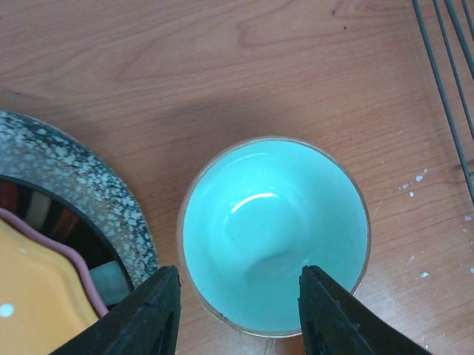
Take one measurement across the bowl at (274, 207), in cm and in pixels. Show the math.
True span ≈ 11.6 cm
Opposite edges: (196, 292), (349, 175)
Apparent span = √((349 - 196)² + (292 - 175)²) = 193 px
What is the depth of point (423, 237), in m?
0.25
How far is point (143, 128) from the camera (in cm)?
23.0
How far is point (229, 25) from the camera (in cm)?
24.7
